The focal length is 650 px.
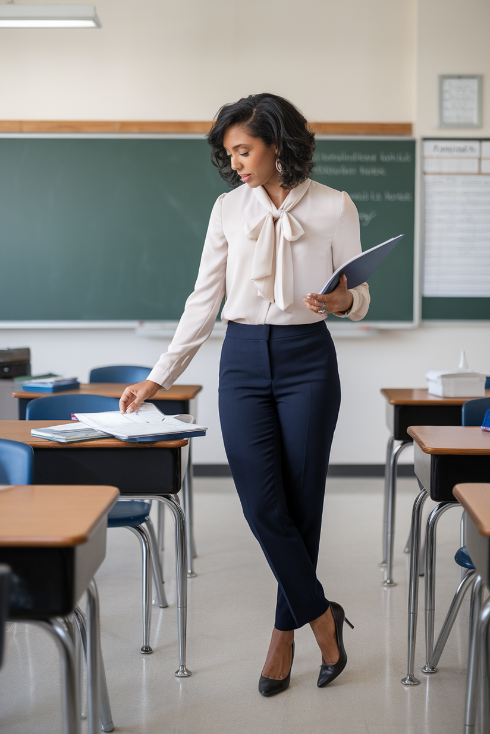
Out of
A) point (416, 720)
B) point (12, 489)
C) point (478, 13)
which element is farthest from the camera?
point (478, 13)

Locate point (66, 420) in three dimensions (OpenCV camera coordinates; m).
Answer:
(-0.64, 0.19, 2.32)

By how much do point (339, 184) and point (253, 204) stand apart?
8.78ft

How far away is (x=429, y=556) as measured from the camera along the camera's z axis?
72.0 inches

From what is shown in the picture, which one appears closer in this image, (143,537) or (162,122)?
(143,537)

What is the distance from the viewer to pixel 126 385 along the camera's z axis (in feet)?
10.6

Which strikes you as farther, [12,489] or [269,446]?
[269,446]

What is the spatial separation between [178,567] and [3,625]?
1036 millimetres

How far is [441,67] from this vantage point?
13.7 feet

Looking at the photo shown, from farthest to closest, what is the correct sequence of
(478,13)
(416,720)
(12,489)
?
(478,13) → (416,720) → (12,489)

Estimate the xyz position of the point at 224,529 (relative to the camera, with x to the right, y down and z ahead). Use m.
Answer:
(-0.11, 0.85, 3.39)

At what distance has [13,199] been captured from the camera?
429 cm

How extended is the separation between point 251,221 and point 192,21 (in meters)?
3.09

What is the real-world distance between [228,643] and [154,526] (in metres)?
1.46

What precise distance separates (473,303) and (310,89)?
178 centimetres

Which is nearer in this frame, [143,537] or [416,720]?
[416,720]

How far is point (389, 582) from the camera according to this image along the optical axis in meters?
2.64

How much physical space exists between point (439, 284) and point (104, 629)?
309cm

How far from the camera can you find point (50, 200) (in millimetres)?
4289

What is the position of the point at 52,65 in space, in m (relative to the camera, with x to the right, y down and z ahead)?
(-1.26, -1.98, 4.24)

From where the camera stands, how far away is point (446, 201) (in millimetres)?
4254

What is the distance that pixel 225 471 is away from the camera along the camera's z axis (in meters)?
4.48

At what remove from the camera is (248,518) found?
179cm
